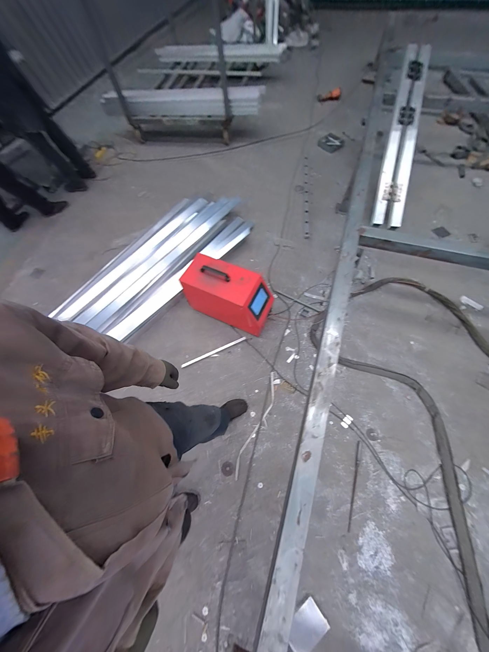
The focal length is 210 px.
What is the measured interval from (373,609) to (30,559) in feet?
5.123

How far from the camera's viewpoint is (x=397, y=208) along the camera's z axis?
1.871m

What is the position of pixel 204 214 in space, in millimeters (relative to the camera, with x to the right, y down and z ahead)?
(-352, -967, 1840)

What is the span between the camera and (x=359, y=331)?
59.21 inches

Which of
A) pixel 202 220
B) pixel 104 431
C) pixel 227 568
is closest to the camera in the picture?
pixel 104 431

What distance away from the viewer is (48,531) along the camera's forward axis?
0.465 feet

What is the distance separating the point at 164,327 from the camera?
1.555 m

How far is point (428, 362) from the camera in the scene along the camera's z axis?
1395 mm

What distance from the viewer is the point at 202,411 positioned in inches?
32.82

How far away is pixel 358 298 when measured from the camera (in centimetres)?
163.0

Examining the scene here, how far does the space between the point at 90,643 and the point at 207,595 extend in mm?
1298

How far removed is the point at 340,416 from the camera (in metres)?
1.291

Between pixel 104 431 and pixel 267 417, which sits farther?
pixel 267 417

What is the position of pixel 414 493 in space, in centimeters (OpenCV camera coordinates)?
(90.9, 89.6, 113.1)

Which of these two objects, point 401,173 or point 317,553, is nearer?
point 317,553

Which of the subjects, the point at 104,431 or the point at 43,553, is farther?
the point at 104,431

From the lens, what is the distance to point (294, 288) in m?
1.670

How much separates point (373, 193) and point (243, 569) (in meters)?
2.835

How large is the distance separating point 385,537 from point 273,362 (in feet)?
3.354

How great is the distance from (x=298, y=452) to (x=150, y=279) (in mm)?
1598

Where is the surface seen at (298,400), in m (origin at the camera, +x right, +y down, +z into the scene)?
(0.339, 0.469, 1.326)

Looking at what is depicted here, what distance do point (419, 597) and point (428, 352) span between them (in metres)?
1.224

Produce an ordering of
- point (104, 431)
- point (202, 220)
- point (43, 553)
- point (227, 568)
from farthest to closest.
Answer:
point (202, 220), point (227, 568), point (104, 431), point (43, 553)
